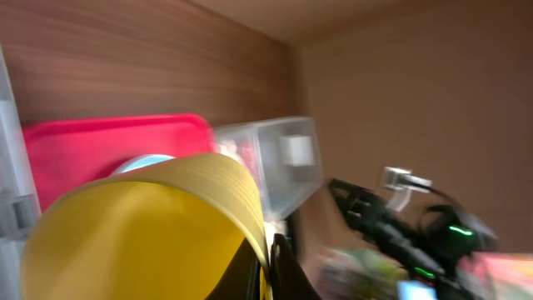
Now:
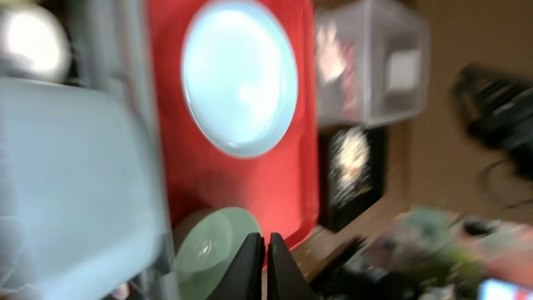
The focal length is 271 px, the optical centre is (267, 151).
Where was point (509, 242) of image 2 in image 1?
hidden
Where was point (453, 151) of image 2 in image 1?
hidden
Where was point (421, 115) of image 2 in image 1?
[325, 171]
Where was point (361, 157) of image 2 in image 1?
[278, 232]
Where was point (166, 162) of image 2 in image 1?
out of view
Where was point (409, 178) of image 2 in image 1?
[327, 226]
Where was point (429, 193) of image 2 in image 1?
[345, 236]
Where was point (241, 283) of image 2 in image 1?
on the gripper
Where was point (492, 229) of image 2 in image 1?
hidden
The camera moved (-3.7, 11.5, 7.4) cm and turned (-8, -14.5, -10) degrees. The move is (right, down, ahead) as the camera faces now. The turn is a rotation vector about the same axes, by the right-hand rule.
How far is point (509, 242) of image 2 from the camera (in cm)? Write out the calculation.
In image 1: hidden, so can't triangulate
Depth by eye ≈ 181.0 cm
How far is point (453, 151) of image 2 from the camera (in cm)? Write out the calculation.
In image 1: hidden, so can't triangulate
Depth by eye ≈ 82.0 cm
